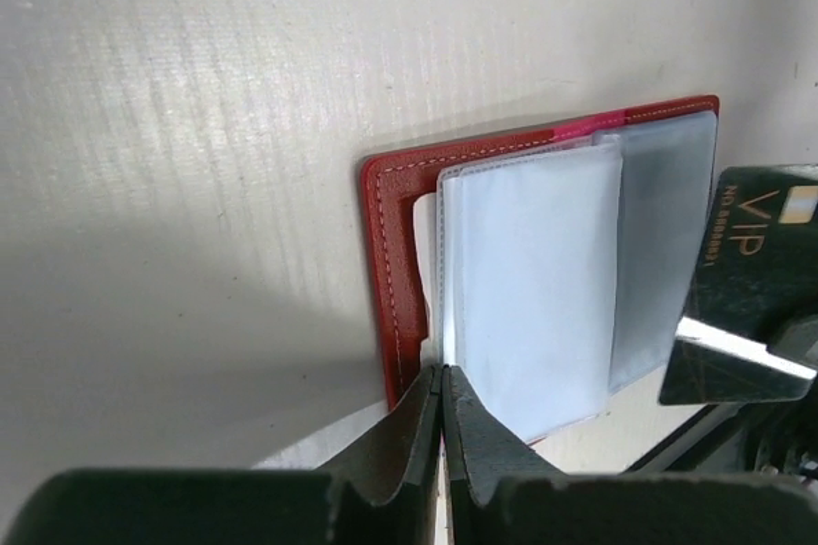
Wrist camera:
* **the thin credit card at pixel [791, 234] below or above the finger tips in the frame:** Above.
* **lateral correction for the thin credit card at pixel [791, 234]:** Right: 10.9 cm.
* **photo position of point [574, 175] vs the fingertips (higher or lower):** Higher.
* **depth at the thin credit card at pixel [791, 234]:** 16.6 cm.
